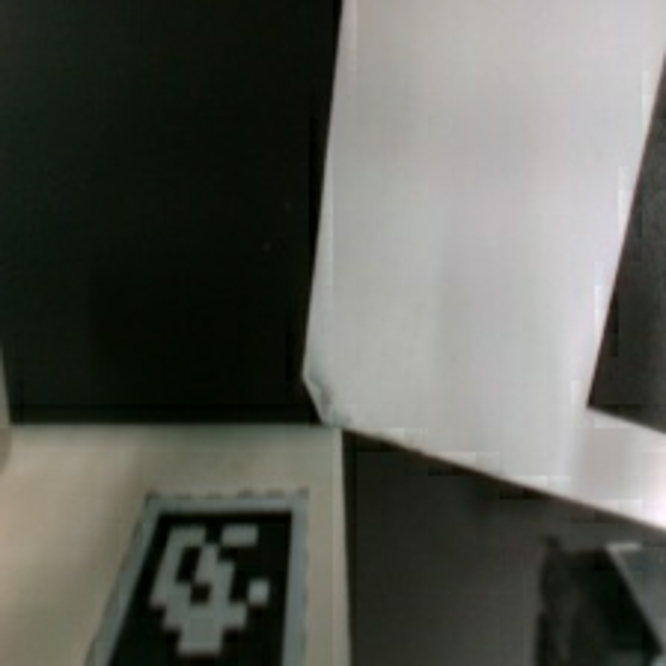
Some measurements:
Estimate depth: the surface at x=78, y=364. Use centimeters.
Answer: 8.7
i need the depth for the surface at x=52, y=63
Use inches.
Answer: 3.0
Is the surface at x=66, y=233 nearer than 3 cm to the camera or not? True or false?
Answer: false
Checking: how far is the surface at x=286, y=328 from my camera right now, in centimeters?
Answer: 8.6
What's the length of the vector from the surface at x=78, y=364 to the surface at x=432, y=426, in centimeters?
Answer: 6.6
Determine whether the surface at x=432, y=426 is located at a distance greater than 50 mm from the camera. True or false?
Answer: true
